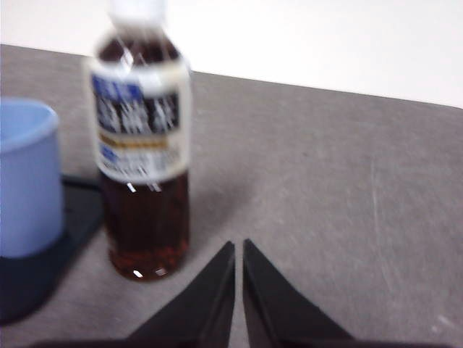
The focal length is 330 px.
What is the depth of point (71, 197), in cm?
32.7
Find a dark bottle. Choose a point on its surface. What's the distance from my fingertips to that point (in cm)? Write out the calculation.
Where the fingertips would meet: pixel (239, 251), depth ≈ 12.3 cm
Dark bottle: pixel (142, 145), depth ≈ 19.2 cm
Forward = object depth - fingertip depth = 19.2 - 12.3 = 6.9 cm
Right of the fingertips ≈ -5.7 cm
Down from the fingertips ≈ -4.6 cm
Straight-line distance = sqrt(forward^2 + right^2 + down^2) = sqrt(6.9^2 + (-5.7)^2 + (-4.6)^2) = 10.1 cm
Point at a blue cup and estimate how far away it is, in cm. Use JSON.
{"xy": [25, 177], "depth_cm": 22.2}
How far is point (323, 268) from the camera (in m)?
0.294
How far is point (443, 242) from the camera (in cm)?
34.2
